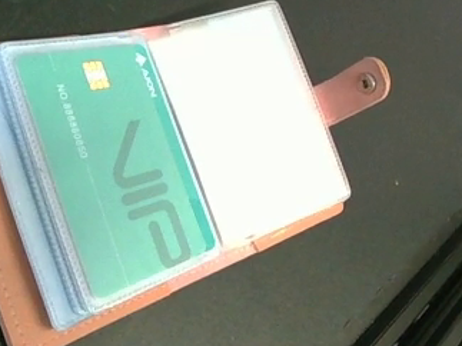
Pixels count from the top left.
Q: If someone wants to set a spoon beside the teal VIP card @ <113, 167> on the side opposite the gripper, which side, left or right, in the camera's view should they use?
A: left
Q: Is the pixel column number of the teal VIP card @ <113, 167> lower than that of the image's centre column?
A: yes
